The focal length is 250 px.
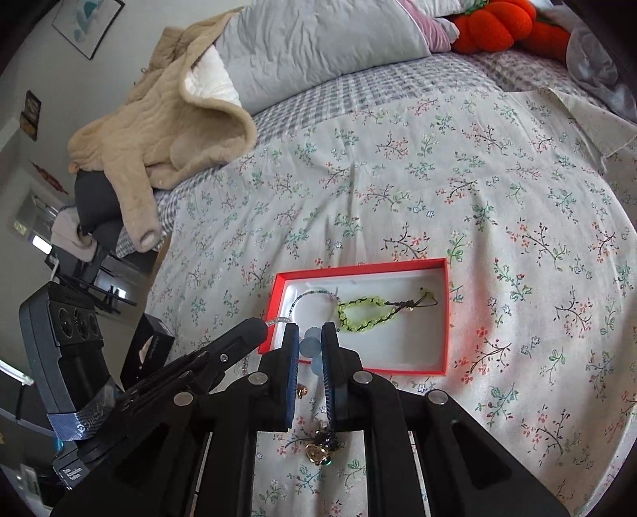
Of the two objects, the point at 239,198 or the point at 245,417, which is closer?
the point at 245,417

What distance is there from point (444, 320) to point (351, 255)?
5.88 inches

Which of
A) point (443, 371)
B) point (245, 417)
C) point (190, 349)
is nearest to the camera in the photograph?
point (245, 417)

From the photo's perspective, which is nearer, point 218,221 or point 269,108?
point 218,221

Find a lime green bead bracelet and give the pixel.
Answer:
[360,312]

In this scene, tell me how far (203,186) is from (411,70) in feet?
2.024

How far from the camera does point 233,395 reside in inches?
2.76

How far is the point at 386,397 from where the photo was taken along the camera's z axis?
67 mm

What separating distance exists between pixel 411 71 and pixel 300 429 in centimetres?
71.8

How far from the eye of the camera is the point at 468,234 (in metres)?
0.230

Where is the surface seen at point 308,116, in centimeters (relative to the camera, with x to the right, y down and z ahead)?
(-0.6, -33.1, 45.8)

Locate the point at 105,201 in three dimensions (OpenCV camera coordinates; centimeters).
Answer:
(-107.7, -35.4, 90.5)

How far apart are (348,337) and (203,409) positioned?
0.169 metres

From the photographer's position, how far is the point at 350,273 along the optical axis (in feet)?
0.774

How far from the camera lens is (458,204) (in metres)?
0.248

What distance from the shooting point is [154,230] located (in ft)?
2.494

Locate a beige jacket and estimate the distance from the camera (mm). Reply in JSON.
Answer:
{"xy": [159, 119], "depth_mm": 734}

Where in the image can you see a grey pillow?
(318, 43)

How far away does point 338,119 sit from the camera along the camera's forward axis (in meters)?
0.398

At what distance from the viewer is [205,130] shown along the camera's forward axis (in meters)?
0.685
